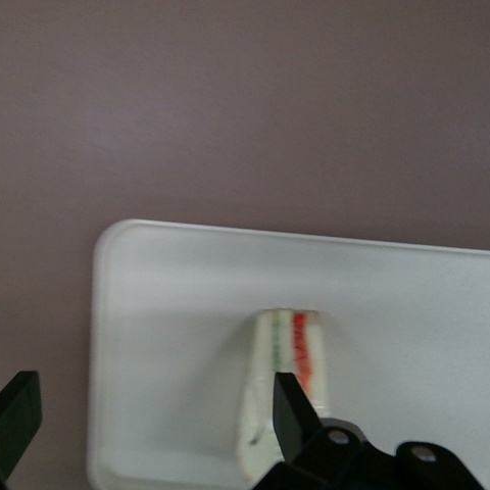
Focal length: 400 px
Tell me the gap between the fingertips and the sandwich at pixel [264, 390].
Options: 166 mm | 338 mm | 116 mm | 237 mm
166 mm
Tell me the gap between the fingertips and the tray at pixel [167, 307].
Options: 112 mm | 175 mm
175 mm
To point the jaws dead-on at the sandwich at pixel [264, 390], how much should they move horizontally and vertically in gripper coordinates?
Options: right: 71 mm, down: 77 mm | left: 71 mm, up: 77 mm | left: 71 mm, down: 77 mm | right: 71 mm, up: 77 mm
right: 71 mm, down: 77 mm
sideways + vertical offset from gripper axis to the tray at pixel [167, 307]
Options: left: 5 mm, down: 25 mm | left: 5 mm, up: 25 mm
left: 5 mm, down: 25 mm
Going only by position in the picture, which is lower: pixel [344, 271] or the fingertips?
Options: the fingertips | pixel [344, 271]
the fingertips
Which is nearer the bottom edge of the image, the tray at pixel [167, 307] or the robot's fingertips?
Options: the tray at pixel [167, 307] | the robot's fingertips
the robot's fingertips
